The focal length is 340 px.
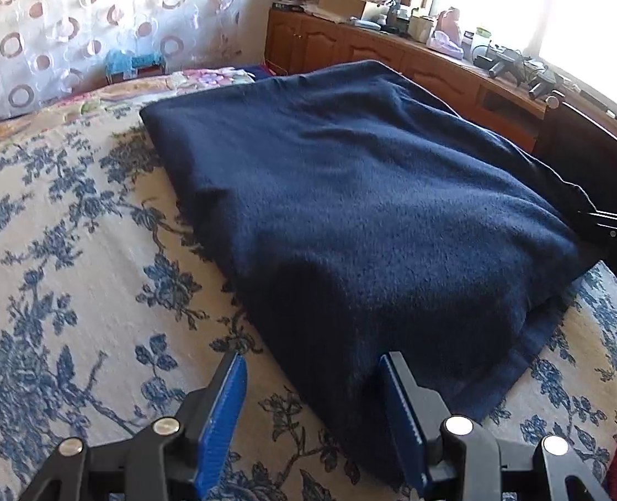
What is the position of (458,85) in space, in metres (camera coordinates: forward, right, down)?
(1.116, 0.575, -0.651)

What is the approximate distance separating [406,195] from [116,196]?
181mm

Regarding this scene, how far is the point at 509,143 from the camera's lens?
25.7 cm

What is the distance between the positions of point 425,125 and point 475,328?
0.665 feet

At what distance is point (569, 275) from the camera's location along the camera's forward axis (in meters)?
0.178

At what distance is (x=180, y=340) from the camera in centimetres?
13.3

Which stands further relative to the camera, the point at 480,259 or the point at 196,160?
the point at 196,160

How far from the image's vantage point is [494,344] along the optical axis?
137mm

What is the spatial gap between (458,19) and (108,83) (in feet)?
5.997

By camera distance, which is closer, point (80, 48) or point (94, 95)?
point (94, 95)

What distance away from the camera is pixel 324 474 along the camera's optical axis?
0.103 meters

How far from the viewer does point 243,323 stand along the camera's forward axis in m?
0.145

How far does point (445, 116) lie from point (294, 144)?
0.147m

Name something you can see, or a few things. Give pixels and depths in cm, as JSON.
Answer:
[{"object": "navy blue garment", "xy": [362, 217], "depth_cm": 16.1}, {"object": "blue-flowered bedspread", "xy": [42, 327], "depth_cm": 12.1}]

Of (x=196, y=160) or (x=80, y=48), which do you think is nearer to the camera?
(x=196, y=160)

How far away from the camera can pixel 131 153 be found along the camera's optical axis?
233 millimetres

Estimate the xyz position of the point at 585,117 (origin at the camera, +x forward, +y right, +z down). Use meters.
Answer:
(0.509, 0.597, -0.303)

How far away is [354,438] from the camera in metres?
0.105
